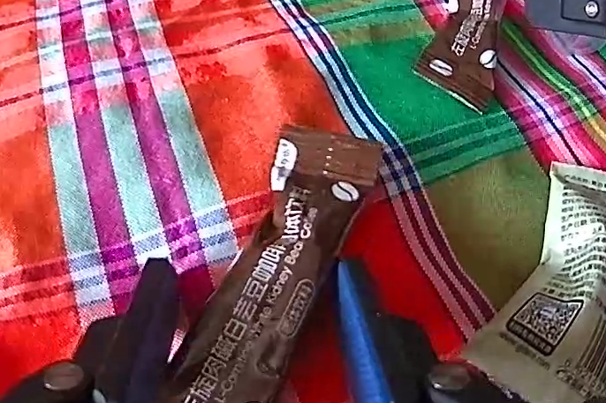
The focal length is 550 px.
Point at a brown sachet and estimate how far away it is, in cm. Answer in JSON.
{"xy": [228, 368], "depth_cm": 10.1}
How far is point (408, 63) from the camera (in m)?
0.174
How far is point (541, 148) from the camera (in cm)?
15.3
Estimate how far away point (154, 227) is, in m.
0.132
